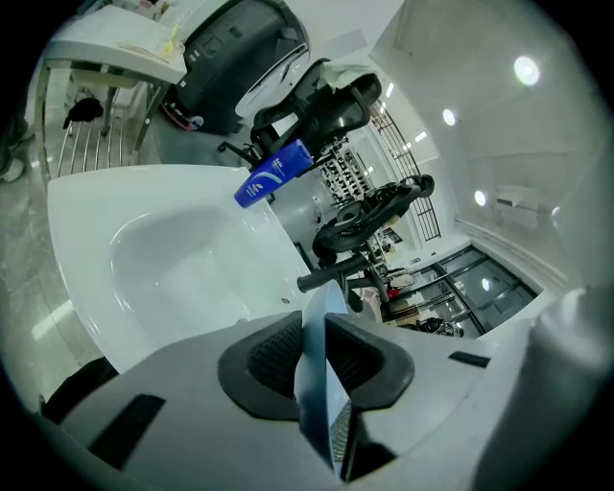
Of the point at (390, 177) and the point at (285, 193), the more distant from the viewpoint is the point at (390, 177).
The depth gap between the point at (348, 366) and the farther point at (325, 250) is 0.78 m.
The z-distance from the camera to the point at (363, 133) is 4.38 m.
